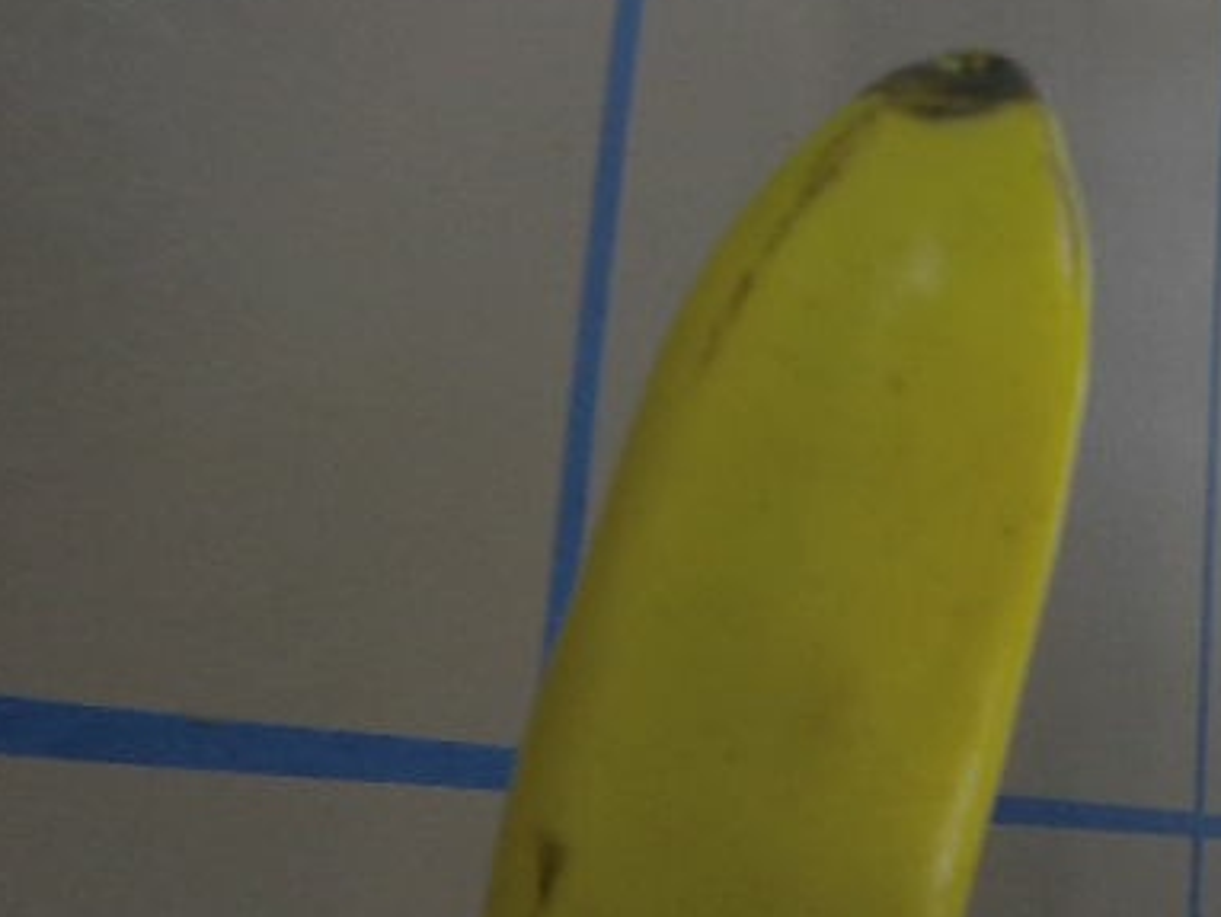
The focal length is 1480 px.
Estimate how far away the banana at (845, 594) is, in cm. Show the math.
True size ≈ 3.6 cm
Opposite edges: (600, 533), (1031, 640)
Size in the image = √((1031 − 600)² + (640 − 533)²) = 444 px
Distance = focal length × true size / size in the image = 1480 × 3.6 / 444 = 12.0 cm
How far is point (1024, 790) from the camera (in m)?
0.517
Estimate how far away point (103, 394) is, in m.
0.276
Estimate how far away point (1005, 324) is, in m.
0.118
